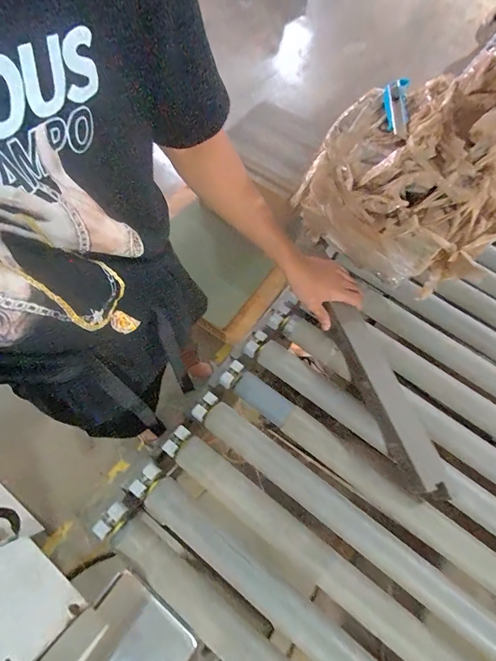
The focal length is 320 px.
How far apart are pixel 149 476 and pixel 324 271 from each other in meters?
0.448

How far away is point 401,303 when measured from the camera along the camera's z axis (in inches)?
26.50

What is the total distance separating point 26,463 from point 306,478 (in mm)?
1233

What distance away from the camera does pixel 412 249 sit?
1.628 ft

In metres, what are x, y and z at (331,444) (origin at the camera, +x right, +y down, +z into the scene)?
(0.137, 0.188, 0.530)

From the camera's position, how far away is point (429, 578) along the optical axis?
46.6 centimetres

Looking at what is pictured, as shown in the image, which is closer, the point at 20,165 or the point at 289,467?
the point at 20,165

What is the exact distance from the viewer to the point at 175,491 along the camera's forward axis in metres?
0.499

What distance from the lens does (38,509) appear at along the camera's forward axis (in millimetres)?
1145

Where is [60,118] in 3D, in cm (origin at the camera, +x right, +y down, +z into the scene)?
(-14.4, -16.3, 24.7)

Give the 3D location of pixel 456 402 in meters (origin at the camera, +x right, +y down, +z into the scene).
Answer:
(0.380, 0.130, 0.585)

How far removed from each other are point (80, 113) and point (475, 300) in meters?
0.735

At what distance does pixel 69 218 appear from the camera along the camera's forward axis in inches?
10.75

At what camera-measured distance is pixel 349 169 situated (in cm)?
52.3

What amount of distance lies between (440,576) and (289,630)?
233mm

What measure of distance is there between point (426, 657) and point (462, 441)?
0.999 ft

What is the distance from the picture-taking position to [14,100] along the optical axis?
210 millimetres

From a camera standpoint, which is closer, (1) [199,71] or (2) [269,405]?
(1) [199,71]

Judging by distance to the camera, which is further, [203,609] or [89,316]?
[203,609]

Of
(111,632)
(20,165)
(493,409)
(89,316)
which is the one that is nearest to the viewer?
(20,165)

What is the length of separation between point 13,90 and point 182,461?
0.480 metres

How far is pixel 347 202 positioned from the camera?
0.540 meters

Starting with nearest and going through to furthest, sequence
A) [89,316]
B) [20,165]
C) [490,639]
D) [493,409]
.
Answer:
1. [20,165]
2. [89,316]
3. [490,639]
4. [493,409]
